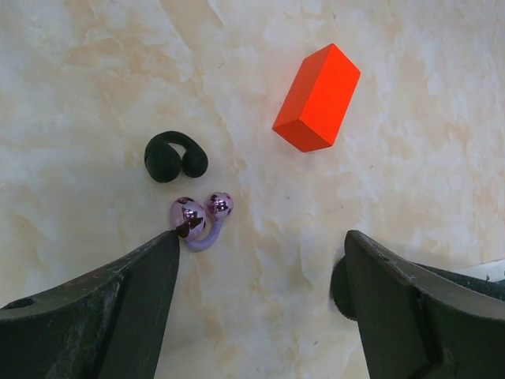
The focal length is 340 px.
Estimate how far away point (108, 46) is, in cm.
14.1
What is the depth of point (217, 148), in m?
0.17
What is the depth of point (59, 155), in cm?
13.0
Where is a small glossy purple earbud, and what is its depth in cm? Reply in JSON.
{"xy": [188, 213], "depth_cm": 14.9}
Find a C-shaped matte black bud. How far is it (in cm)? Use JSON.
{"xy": [165, 165], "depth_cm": 14.2}
